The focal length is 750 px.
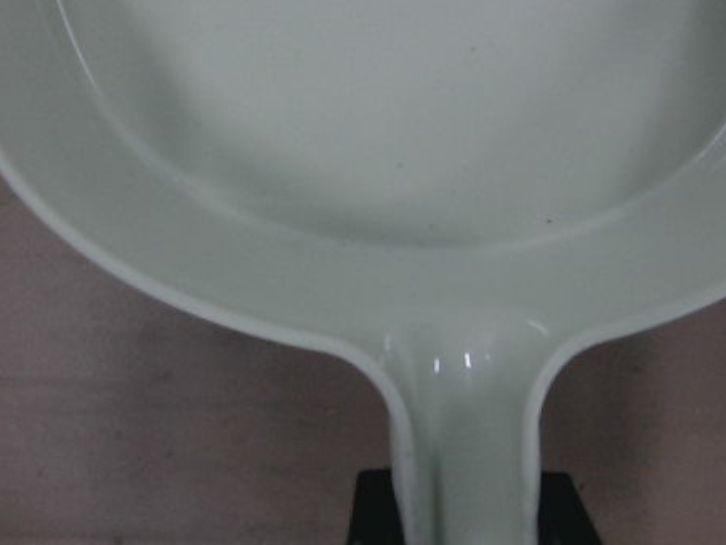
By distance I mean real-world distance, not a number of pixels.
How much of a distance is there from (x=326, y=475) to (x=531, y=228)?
0.099 meters

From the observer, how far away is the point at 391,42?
203 mm

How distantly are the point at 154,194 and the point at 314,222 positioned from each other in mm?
43

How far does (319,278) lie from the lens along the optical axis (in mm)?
189

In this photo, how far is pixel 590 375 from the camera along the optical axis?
22.4cm

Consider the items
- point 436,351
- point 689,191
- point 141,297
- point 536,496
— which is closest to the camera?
point 536,496

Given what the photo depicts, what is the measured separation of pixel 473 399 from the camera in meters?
0.153

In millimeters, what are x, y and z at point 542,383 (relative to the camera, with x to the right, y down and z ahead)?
(36, 23, 149)

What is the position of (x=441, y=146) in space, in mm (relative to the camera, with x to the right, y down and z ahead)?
(22, -35, 207)

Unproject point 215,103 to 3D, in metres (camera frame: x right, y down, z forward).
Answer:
(-0.040, -0.046, 0.205)

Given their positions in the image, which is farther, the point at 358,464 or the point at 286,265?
the point at 358,464

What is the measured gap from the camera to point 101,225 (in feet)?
0.543

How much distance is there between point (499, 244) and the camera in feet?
0.673

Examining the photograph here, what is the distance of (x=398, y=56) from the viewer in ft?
0.666

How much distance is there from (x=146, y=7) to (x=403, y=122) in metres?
0.075

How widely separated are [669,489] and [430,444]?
0.388 ft

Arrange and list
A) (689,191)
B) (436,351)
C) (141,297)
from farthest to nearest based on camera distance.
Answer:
1. (141,297)
2. (689,191)
3. (436,351)

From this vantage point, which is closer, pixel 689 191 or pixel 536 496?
pixel 536 496

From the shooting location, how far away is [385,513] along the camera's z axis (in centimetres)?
14.0

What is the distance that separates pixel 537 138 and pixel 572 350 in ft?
0.244

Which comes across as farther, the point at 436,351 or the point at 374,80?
the point at 374,80

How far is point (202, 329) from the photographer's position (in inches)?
8.95

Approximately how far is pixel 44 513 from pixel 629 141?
20.8 centimetres
